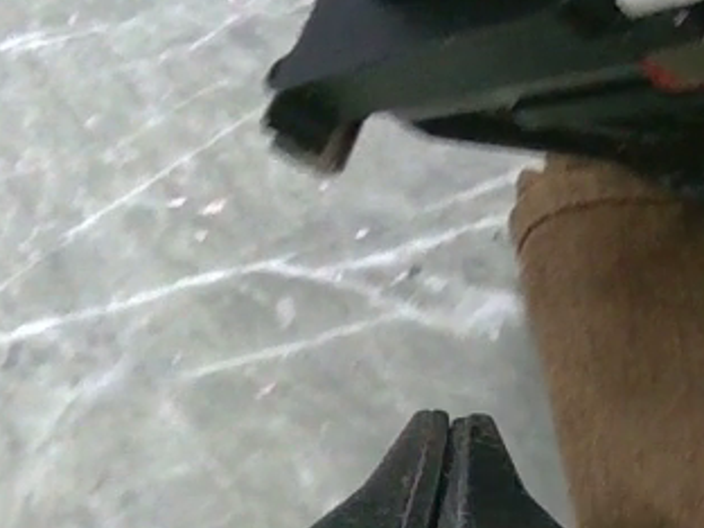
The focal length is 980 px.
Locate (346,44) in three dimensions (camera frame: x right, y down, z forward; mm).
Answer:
(0, -30, 136)

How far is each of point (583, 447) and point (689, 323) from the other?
34 mm

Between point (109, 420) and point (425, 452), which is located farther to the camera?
point (109, 420)

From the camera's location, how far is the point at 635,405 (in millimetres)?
186

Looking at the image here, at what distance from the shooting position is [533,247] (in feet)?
0.704

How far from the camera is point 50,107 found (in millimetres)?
347

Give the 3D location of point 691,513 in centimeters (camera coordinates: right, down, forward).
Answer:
(6.2, 4.6, 17.1)

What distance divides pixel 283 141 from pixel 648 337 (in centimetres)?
8.7

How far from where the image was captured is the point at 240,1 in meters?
0.350

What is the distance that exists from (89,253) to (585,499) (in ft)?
0.566

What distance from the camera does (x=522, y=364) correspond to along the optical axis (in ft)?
0.738

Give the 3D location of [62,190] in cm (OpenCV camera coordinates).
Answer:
(-8.8, -2.2, 31.9)

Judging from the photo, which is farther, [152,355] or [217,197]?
[217,197]

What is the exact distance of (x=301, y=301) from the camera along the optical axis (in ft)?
0.850

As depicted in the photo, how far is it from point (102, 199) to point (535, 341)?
0.156 metres

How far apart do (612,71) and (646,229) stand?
11.1 cm

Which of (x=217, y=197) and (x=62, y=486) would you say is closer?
(x=62, y=486)

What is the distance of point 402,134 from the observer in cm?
28.3

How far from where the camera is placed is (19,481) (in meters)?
0.254

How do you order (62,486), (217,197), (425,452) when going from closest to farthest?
1. (425,452)
2. (62,486)
3. (217,197)

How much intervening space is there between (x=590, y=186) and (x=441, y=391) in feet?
0.192

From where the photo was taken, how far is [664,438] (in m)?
0.180

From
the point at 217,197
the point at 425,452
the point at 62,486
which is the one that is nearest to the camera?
the point at 425,452
